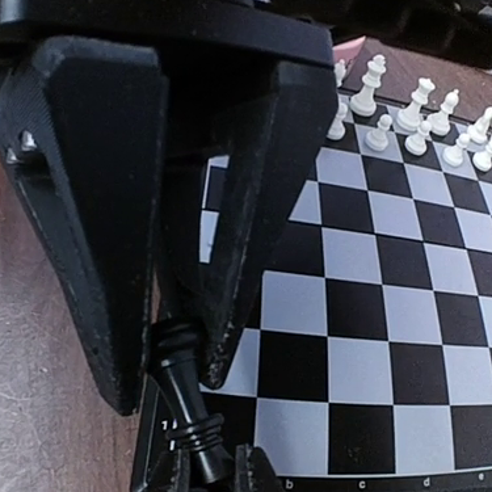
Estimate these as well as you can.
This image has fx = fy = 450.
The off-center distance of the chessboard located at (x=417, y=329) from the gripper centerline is 104 mm to the right.
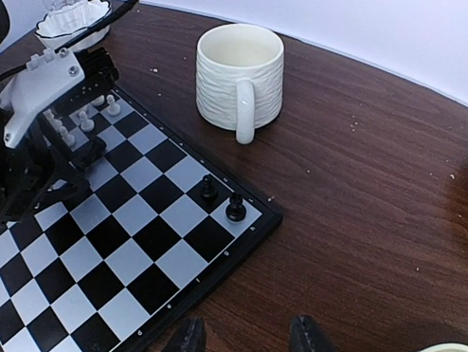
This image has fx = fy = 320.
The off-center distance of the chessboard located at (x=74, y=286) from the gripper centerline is 141 mm to the left.
